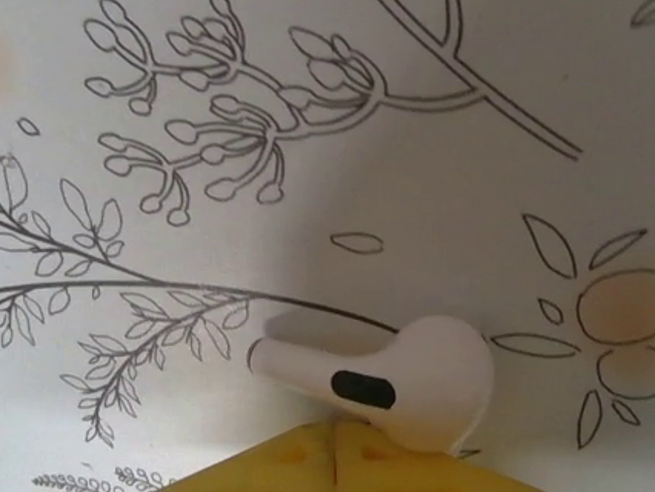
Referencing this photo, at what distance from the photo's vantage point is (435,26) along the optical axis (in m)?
0.067

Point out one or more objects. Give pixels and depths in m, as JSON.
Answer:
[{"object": "table", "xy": [140, 6], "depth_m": 0.072}]

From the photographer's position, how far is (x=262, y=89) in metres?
0.073

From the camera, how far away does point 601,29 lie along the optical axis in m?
0.064

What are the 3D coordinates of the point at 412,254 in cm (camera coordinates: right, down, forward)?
(1.1, 0.1, 7.9)

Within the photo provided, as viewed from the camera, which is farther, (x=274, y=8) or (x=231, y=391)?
(x=231, y=391)

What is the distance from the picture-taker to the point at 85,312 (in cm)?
9.3

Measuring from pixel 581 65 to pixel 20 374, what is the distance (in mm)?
97

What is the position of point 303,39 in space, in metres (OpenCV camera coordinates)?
(-0.003, -0.024, 0.070)

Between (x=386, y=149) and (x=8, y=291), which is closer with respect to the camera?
(x=386, y=149)

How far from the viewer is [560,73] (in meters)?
0.066

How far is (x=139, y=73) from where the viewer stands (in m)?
0.075

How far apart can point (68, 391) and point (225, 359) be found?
3.0 centimetres

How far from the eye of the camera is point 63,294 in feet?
0.304

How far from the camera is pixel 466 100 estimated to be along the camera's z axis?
0.069 metres

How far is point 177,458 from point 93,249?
3.9 cm
